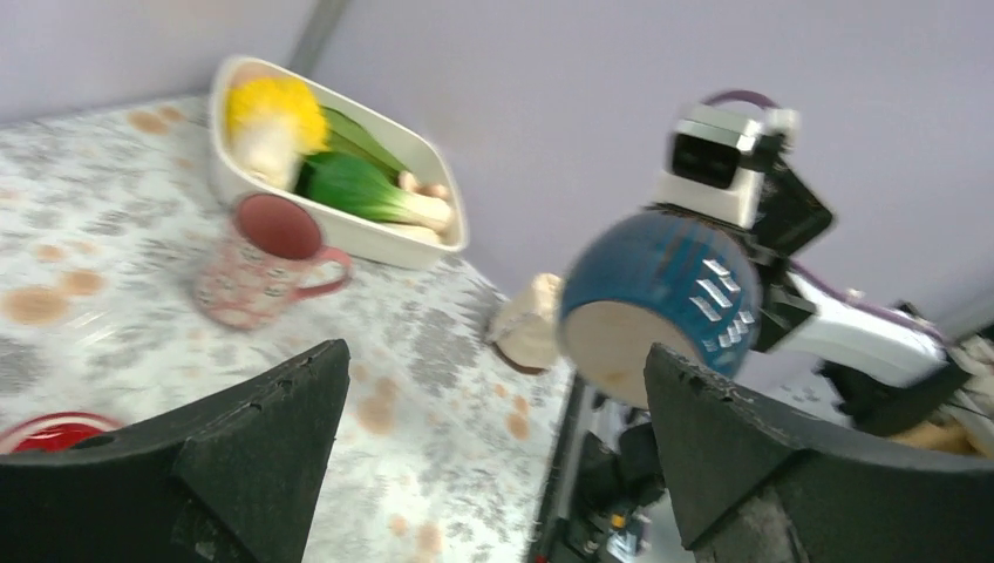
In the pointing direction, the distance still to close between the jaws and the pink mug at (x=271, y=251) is 253 mm.
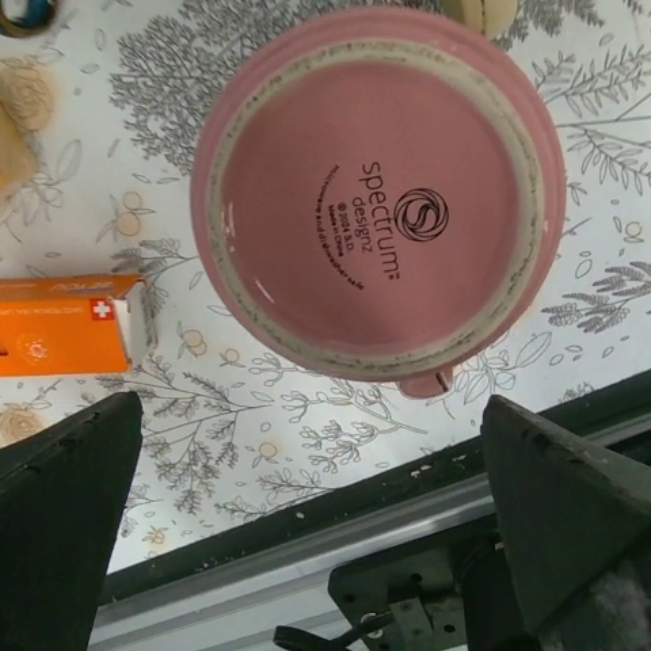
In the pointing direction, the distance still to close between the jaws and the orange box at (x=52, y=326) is 80 mm.
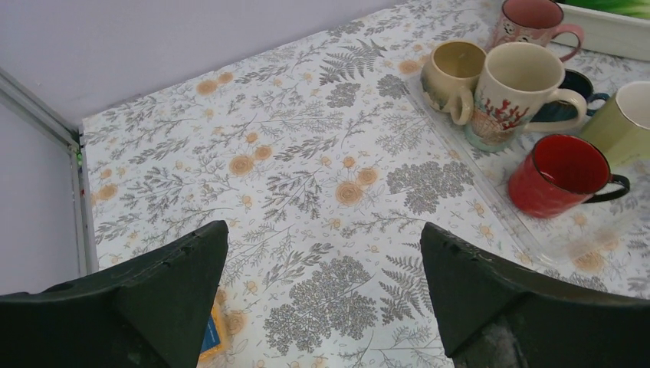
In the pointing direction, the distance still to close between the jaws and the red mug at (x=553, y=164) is 229 mm.
